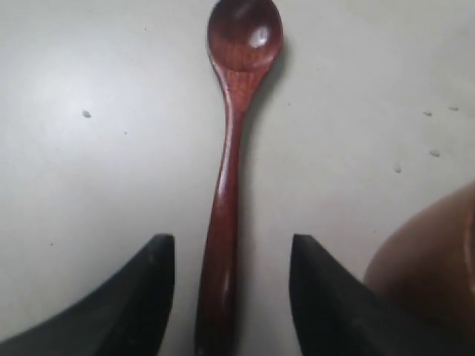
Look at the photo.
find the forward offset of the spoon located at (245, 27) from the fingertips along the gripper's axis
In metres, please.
About 0.098 metres
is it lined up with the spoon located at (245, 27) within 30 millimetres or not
Nope
